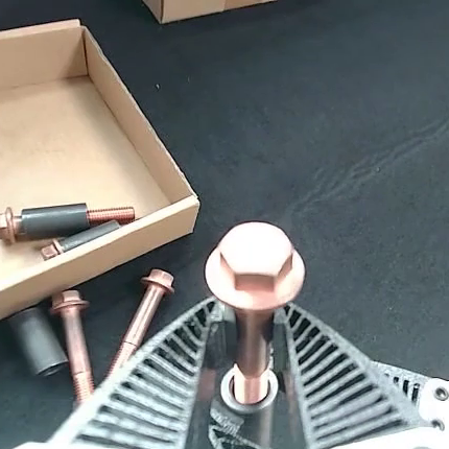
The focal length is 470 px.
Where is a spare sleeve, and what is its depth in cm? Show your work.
Position in the image: (34, 340)
Opposite edges: (23, 311), (54, 373)
Span in the image = √((54 − 23)² + (373 − 311)²) = 69 px
Actual span ≈ 3.7 cm
Depth = focal length × actual span ÷ span in the image = 470 × 3.7 ÷ 69 = 25.2 cm
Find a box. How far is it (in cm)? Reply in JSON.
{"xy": [64, 137], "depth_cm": 31.4}
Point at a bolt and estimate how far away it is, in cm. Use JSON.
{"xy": [253, 274], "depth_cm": 10.5}
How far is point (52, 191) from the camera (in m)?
0.295
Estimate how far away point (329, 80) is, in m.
0.439
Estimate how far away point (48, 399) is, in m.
0.247
